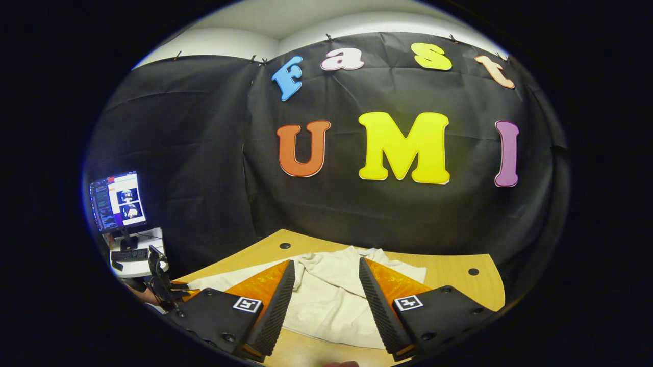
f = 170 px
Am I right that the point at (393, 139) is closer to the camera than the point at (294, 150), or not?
Yes
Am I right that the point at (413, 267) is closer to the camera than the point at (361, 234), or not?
Yes
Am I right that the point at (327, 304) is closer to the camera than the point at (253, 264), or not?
Yes
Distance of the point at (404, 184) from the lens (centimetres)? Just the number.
58.4
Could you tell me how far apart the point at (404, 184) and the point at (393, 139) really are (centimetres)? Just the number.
20.4
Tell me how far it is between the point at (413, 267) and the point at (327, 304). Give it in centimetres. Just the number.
35.4
